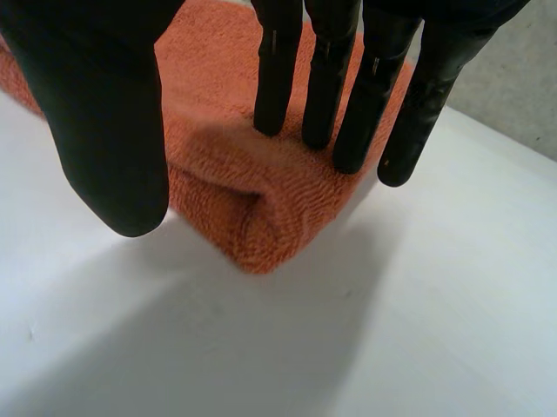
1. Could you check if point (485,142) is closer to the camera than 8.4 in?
no
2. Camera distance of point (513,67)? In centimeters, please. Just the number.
52.0
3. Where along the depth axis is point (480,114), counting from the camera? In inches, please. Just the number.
22.2
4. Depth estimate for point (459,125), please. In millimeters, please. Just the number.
484
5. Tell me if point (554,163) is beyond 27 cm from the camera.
yes
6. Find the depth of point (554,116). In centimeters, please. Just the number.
51.4
